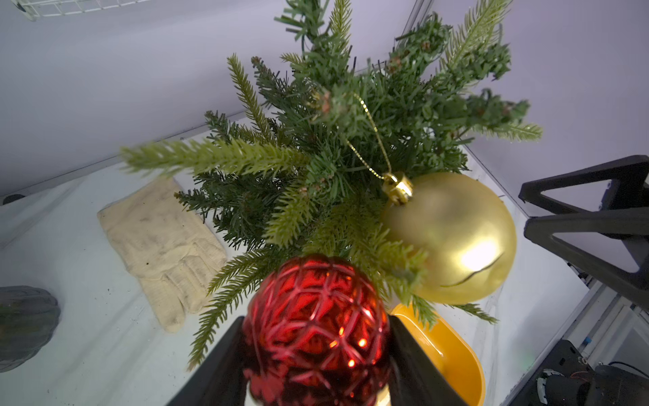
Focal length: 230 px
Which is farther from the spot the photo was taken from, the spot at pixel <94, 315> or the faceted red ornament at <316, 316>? The spot at pixel <94, 315>
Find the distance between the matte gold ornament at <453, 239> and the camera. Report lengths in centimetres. 8.8 cm
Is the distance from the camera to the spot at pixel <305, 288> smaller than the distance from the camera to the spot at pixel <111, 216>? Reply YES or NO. YES
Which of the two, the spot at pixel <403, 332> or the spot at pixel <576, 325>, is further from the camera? The spot at pixel <576, 325>
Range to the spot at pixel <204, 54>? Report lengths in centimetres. 42.2 cm
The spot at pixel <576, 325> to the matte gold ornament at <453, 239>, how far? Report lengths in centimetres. 63.4 cm
